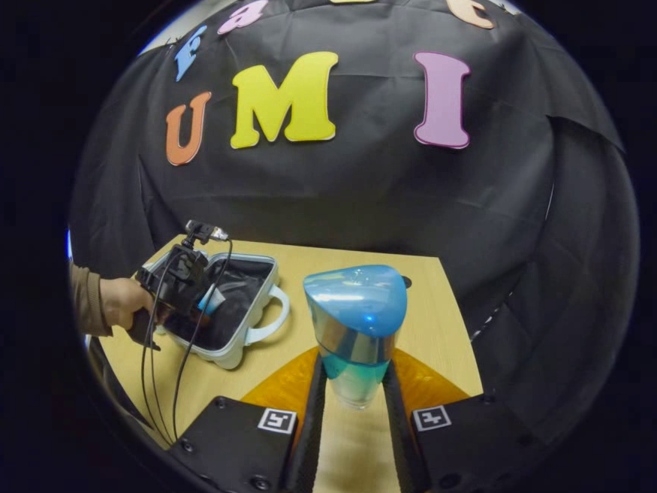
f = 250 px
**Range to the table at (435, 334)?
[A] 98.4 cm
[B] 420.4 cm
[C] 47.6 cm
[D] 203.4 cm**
[C] 47.6 cm

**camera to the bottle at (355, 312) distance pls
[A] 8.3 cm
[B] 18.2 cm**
[A] 8.3 cm

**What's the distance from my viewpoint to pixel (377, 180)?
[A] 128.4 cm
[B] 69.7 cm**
[B] 69.7 cm

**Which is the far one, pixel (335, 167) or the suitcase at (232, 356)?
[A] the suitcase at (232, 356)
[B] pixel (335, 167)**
[B] pixel (335, 167)

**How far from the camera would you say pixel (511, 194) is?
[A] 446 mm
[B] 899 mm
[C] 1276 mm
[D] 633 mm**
[D] 633 mm

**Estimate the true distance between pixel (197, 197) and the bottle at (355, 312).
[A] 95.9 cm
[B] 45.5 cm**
[A] 95.9 cm

